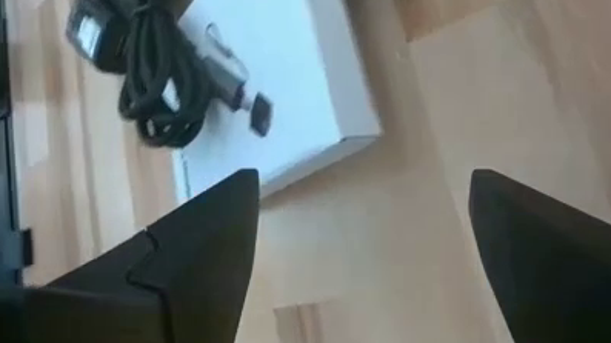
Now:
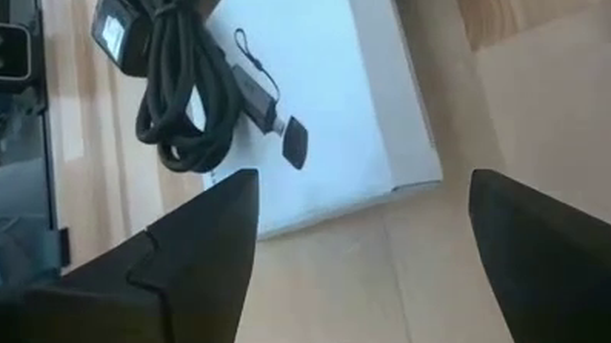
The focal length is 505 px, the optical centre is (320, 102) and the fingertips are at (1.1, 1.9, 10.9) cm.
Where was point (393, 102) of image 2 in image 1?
[341, 75]
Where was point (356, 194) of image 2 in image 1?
[310, 151]
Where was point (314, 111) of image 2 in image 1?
[279, 87]
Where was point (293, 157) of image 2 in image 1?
[258, 127]
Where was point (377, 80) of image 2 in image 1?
[330, 60]
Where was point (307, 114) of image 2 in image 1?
[272, 90]
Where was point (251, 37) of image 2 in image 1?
[222, 30]
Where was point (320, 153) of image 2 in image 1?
[283, 121]
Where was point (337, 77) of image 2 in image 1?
[298, 57]
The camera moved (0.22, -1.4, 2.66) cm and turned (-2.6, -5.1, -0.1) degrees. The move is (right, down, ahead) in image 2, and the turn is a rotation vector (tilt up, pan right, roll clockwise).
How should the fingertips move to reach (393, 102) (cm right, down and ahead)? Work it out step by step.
Same point in image 1: (341, 75)
Lens distortion: small
Without the rotation = (341, 75) rotated by (2.6, 5.1, 0.1) degrees = (387, 52)
Disparity in y = 52 - 102 = -50 px
Pixels from centre = 52 - 102 = -50 px
Depth = (focal length × move down - pixels from centre × move ahead) / disparity = (505 × (-1.4) - (-50) × 2.66) / (-50) = (-707 - (-133)) / (-50) = -574 / (-50) = 11.5 cm
Right of the camera = (x - centre x) × depth / focal length = (393 - 320) × 11.5 / 505 = 1.7 cm
Down from the camera = (y - centre y) × depth / focal length = (102 - 102) × 11.5 / 505 = 0.0 cm
Offset = (right, down, depth) - fingertips = (1.7, 0.0, 11.5) - (1.1, 1.9, 10.9) = (0.6, -1.9, 0.6) cm
Between the fingers? maybe
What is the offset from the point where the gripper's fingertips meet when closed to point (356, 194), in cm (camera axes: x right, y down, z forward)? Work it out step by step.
Same point in image 1: (310, 151)
Lens distortion: small
Without the rotation = (310, 151) rotated by (2.6, 5.1, 0.1) degrees = (355, 128)
Disparity in y = 128 - 194 = -66 px
Pixels from centre = 128 - 102 = 26 px
Depth = (focal length × move down - pixels from centre × move ahead) / disparity = (505 × (-1.4) - 26 × 2.66) / (-66) = (-707 - 69.16) / (-66) = -776.16 / (-66) = 11.8 cm
Right of the camera = (x - centre x) × depth / focal length = (356 - 320) × 11.8 / 505 = 0.8 cm
Down from the camera = (y - centre y) × depth / focal length = (194 - 102) × 11.8 / 505 = 2.1 cm
Offset = (right, down, depth) - fingertips = (0.8, 2.1, 11.8) - (1.1, 1.9, 10.9) = (-0.3, 0.2, 0.9) cm
Between the fingers? maybe
